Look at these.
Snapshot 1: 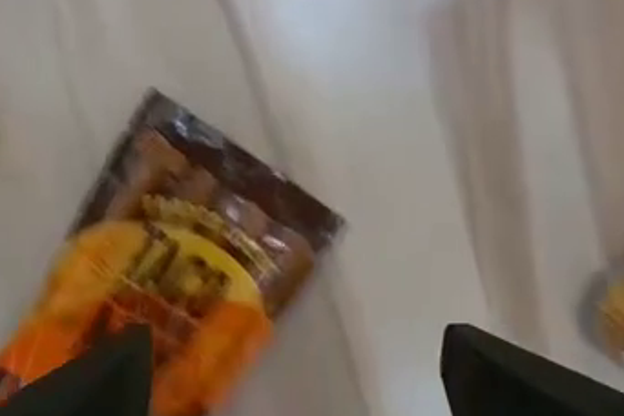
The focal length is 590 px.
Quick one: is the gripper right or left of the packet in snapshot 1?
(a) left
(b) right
b
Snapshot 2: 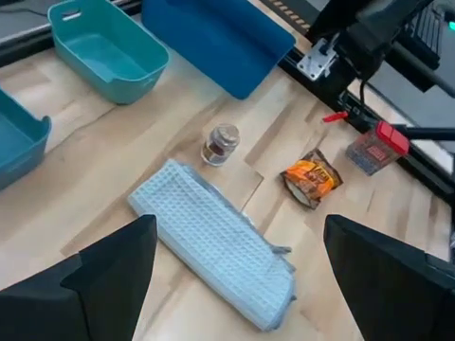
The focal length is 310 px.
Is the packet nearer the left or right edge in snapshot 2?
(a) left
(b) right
b
